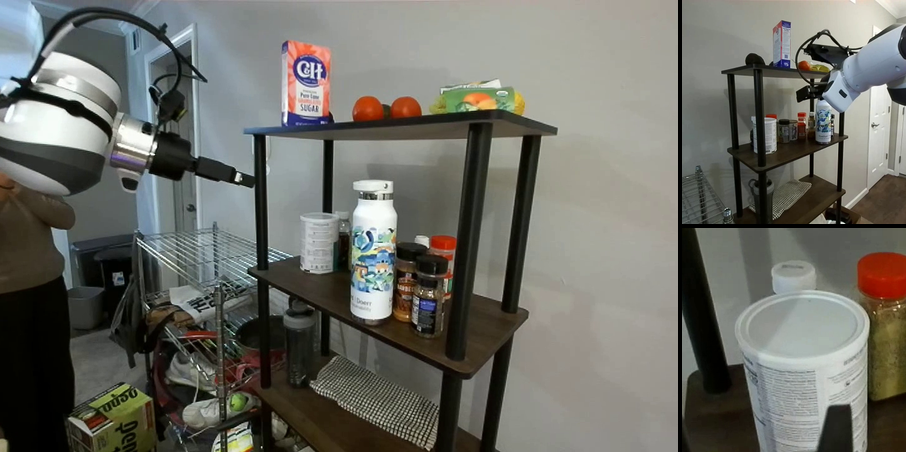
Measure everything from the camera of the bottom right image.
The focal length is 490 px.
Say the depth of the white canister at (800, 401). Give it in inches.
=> Roughly 14.6 inches.
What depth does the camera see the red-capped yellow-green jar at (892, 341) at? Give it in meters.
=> Roughly 0.468 meters.
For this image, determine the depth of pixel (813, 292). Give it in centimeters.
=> Roughly 42.5 centimeters.
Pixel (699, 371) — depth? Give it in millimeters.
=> Roughly 559 millimeters.
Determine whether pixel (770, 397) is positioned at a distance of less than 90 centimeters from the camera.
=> Yes.
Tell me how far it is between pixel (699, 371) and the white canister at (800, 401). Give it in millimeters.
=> Roughly 216 millimeters.
